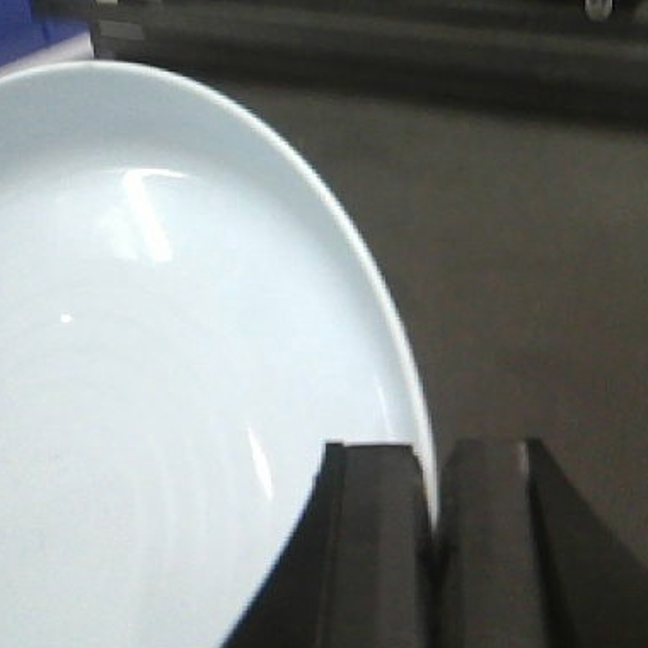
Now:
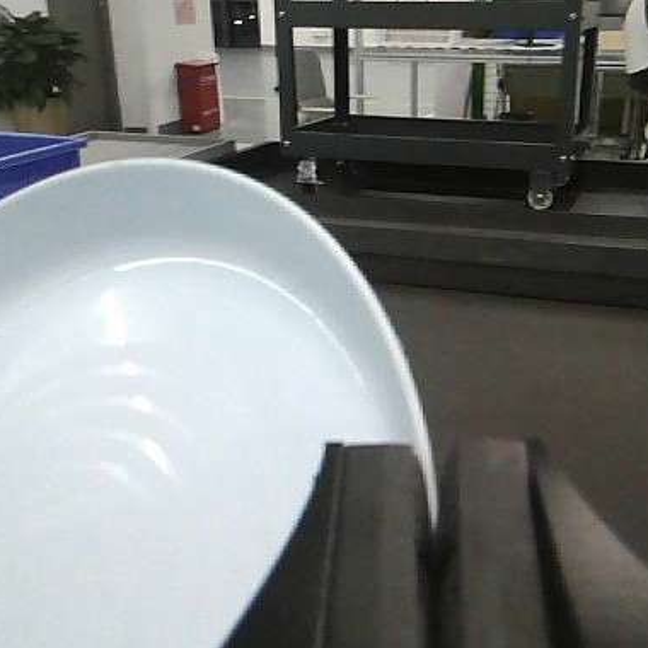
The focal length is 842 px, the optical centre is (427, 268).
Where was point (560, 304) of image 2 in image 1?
[624, 130]
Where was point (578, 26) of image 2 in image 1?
out of view
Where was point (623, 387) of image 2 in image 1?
out of view
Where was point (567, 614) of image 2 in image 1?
on the gripper
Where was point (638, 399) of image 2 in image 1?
out of view
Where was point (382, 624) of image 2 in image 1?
on the gripper
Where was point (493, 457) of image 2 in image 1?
on the gripper
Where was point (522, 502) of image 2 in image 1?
on the gripper
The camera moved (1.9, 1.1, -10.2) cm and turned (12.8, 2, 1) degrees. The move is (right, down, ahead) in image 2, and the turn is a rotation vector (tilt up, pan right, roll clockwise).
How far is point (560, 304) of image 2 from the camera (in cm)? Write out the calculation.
Same point in image 1: (624, 130)
Lens distortion: small
Corrected for the turn = (624, 130) rotated by (-12.8, -2, -1) degrees = (590, 317)
Shift in x = 590 - 560 = 30 px
Pixels from centre = 590 - 427 = 163 px
Depth = (focal length · move right - pixels from centre · move ahead) / shift = (842 · 1.9 - 163 · (-10.2)) / 30 = (1599.8 - (-1662.6)) / 30 = 3262.4 / 30 = 108.7 cm
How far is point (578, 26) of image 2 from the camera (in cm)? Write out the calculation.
Same point in image 1: out of view, so can't triangulate
Estimated depth ≈ 151.5 cm
